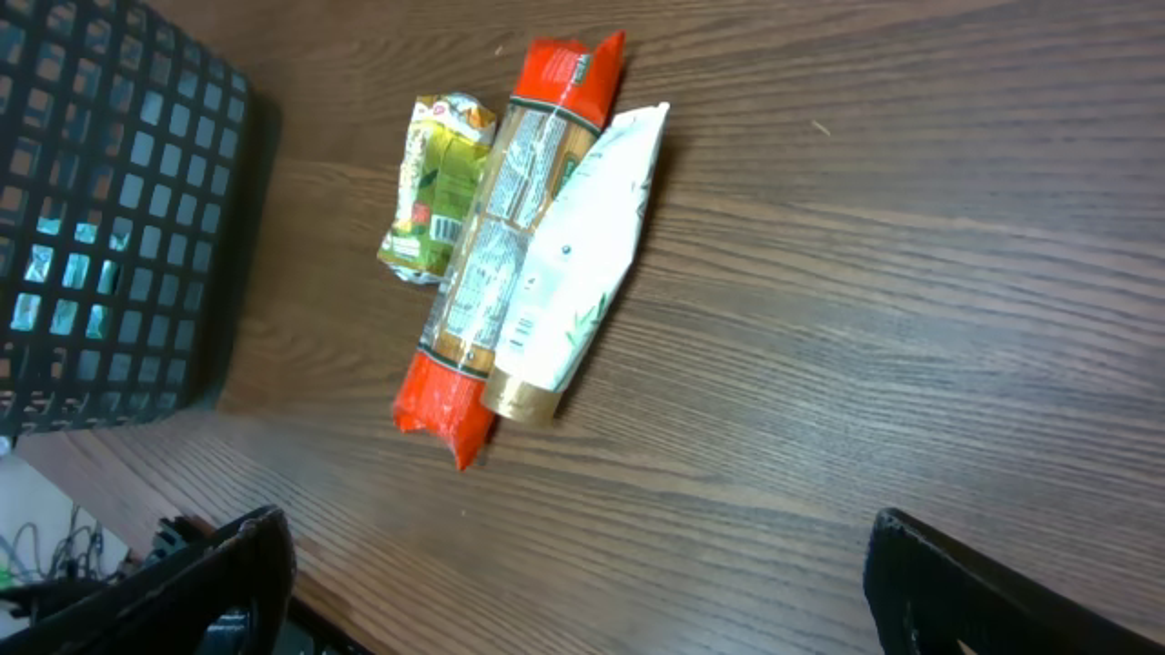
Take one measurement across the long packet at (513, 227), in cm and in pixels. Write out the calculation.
Real span ≈ 27.4 cm
Edges: (435, 434), (583, 46)
Span in the image = √((583 − 435)² + (434 − 46)²) = 415 px
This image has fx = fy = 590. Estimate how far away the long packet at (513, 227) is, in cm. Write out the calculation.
Distance from the camera = focal length × real span / span in the image = 590 × 27.4 / 415 = 39.0 cm
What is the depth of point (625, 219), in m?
0.357
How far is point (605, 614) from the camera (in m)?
0.356
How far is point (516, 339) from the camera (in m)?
0.364
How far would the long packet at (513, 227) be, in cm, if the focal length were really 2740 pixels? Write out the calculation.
Distance from the camera = focal length × real span / span in the image = 2740 × 27.4 / 415 = 180.9 cm
